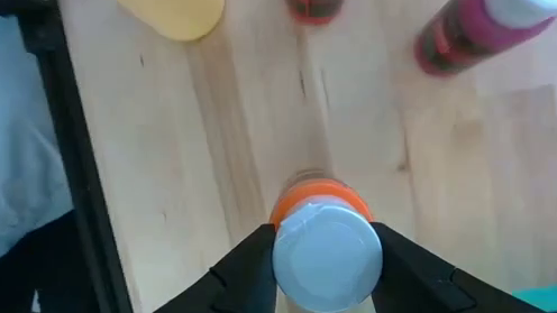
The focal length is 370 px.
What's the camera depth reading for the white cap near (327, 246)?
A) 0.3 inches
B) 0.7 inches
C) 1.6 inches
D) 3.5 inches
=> D
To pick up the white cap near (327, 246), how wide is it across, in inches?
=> 1.1 inches
